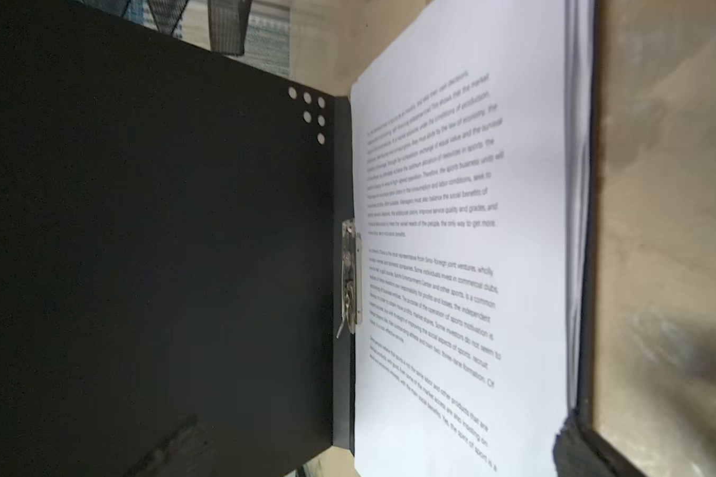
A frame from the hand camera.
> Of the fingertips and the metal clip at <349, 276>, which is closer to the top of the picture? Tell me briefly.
The metal clip at <349, 276> is nearer the top of the picture than the fingertips.
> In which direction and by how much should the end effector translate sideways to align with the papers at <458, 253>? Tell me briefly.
0.039 m right to line up with the papers at <458, 253>.
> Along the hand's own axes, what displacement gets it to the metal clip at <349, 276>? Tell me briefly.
Go 0.027 m left, 0.084 m down and 0.204 m forward.
